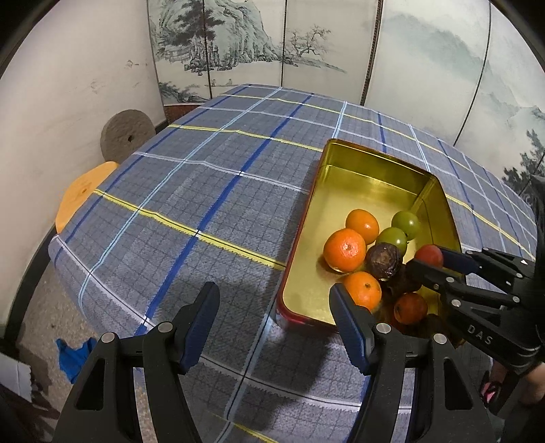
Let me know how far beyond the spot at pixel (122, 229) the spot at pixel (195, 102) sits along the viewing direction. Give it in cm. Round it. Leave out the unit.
100
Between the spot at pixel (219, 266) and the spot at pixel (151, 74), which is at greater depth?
spot at pixel (151, 74)
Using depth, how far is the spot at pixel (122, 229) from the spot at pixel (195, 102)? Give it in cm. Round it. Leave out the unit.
140
